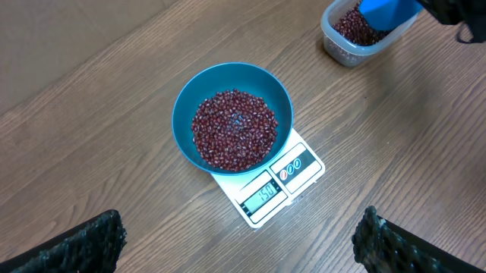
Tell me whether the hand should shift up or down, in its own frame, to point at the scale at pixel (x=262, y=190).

down

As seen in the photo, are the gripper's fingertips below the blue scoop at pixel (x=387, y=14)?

yes

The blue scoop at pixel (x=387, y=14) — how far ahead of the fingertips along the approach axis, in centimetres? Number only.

32.9

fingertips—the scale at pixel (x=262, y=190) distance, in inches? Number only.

11.7

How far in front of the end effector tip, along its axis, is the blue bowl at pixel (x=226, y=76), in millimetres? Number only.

318

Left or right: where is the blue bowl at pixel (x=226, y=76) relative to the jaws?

left

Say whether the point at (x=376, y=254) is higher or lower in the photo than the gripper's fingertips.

lower

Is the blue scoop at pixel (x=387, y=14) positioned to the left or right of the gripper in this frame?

right

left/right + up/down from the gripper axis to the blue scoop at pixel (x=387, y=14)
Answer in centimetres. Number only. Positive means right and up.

[20.9, 7.7]

